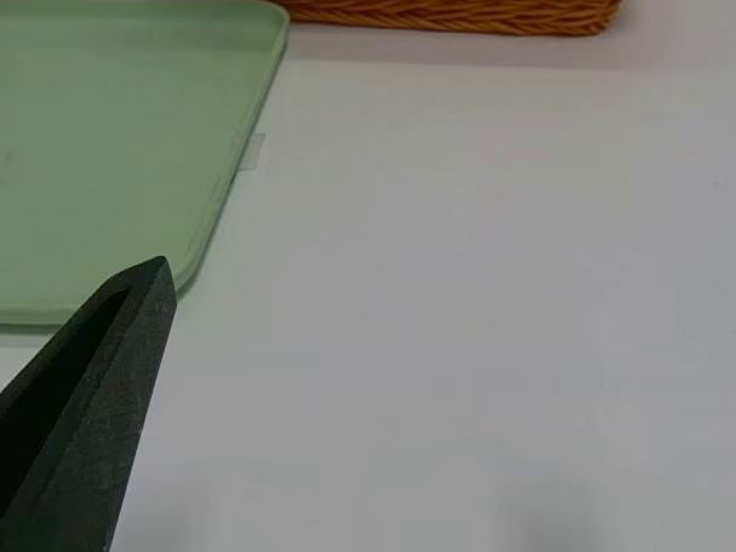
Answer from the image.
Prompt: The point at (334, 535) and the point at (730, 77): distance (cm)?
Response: Around 32.1 centimeters.

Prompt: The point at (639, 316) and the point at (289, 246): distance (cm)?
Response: Around 13.1 centimeters.

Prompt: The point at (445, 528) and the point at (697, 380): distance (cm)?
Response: Around 9.7 centimeters.

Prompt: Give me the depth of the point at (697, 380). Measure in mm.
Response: Somewhere near 241 millimeters.

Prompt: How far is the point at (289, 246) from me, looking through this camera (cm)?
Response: The depth is 30.2 centimeters.

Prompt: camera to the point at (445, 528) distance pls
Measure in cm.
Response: Roughly 20.5 centimeters.

